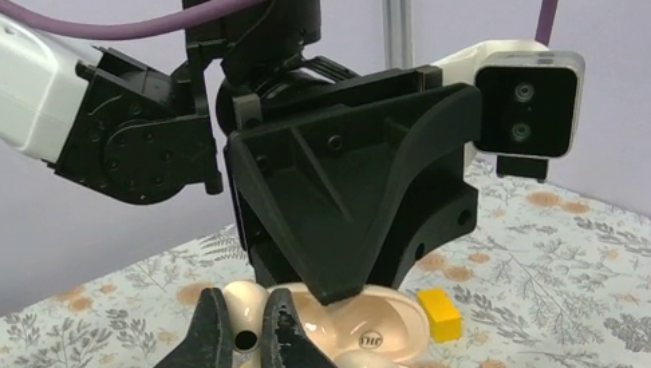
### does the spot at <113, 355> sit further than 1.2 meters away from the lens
no

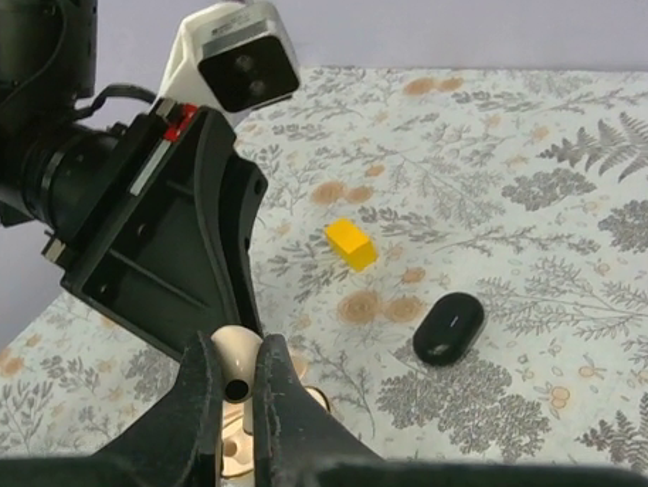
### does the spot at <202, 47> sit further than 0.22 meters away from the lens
yes

